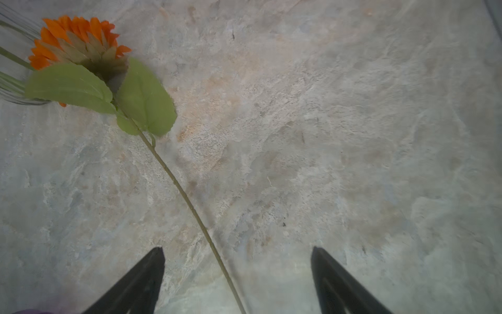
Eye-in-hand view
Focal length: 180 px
From which side should air be blown at the orange sunflower to move it toward the photo's middle, right or left?
left
I want a half-size crop that includes the orange sunflower. Which half do I discard, left or right?
right
